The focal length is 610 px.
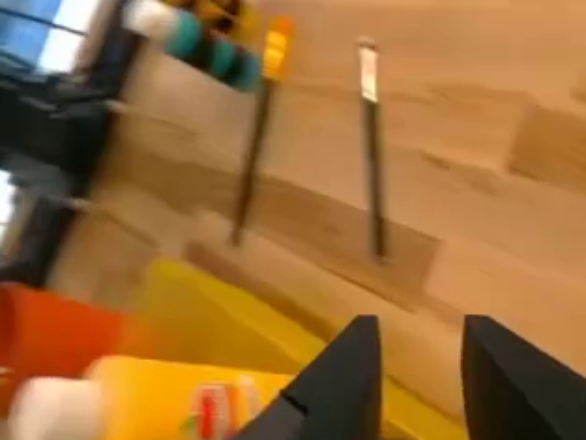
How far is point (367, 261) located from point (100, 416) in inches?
6.77

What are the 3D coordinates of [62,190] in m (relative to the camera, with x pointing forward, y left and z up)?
(0.664, 0.236, 0.031)

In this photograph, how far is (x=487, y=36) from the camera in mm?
337

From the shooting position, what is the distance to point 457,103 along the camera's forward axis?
34.0cm

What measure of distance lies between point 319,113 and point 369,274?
5.19 inches

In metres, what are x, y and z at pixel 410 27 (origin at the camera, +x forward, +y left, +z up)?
(0.384, -0.076, 0.124)

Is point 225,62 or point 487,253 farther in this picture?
point 225,62

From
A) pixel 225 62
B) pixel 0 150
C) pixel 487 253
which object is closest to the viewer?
pixel 487 253

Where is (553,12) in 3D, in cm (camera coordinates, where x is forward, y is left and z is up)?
(30.9, -13.9, 11.1)

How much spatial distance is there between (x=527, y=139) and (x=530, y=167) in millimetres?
16

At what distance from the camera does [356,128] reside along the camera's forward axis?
0.396 meters

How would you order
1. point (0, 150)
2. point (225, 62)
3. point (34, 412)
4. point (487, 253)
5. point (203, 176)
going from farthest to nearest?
point (0, 150) → point (203, 176) → point (225, 62) → point (487, 253) → point (34, 412)

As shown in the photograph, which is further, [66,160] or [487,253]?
[66,160]

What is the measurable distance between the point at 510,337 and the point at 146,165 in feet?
1.730

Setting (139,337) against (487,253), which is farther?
(139,337)

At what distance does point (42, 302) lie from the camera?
0.402 m

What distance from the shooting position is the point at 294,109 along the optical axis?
0.447 metres

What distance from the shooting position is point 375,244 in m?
0.357

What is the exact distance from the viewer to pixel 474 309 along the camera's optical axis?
0.973 feet

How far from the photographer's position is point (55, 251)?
2.216 feet

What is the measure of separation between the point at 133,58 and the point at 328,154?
0.345 m

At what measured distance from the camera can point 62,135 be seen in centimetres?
64.0

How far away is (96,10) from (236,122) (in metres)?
0.358
